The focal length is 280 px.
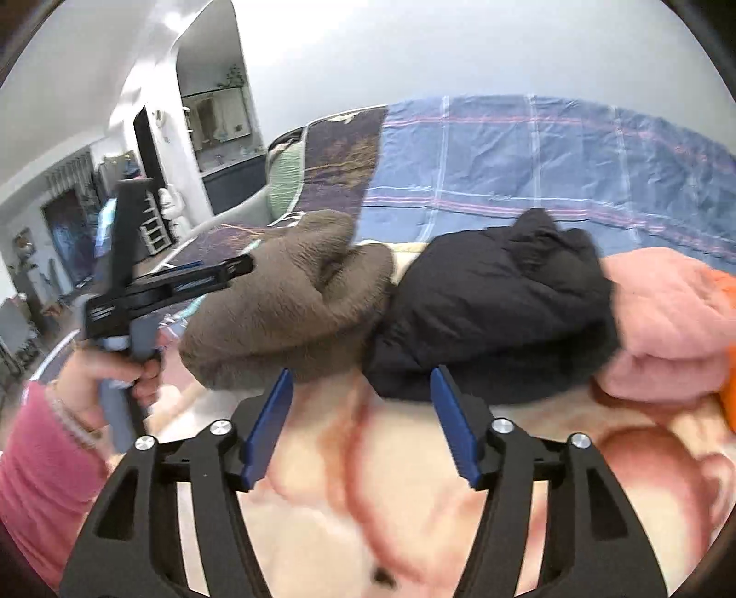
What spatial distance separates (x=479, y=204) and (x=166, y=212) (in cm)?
291.7

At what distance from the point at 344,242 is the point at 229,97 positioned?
3.58 meters

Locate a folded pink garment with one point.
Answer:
[666, 322]

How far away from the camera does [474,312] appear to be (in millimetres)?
213

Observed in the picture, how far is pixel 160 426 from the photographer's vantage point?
0.30 metres

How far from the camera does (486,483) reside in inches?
2.52

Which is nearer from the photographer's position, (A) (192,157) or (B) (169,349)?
(B) (169,349)

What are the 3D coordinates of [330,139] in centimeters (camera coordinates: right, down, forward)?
(-15.3, -69.7, 108.1)

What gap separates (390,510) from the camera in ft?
0.58

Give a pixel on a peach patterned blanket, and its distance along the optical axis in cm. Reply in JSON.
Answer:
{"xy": [414, 506], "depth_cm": 17.6}

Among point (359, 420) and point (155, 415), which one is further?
point (155, 415)

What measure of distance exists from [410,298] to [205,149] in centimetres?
341.0

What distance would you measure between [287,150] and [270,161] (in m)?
0.14

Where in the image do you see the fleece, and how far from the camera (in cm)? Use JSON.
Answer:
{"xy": [294, 313], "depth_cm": 26.6}

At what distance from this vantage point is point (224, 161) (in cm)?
278.4

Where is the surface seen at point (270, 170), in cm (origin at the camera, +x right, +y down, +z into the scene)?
(-49.6, -68.1, 131.9)

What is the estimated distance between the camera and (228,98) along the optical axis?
8.196 ft

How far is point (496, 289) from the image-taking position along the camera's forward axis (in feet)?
0.70

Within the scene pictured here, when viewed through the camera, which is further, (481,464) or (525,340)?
(525,340)

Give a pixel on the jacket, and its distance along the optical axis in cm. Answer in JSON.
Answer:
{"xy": [497, 313], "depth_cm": 20.4}

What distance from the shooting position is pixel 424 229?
78.5 cm
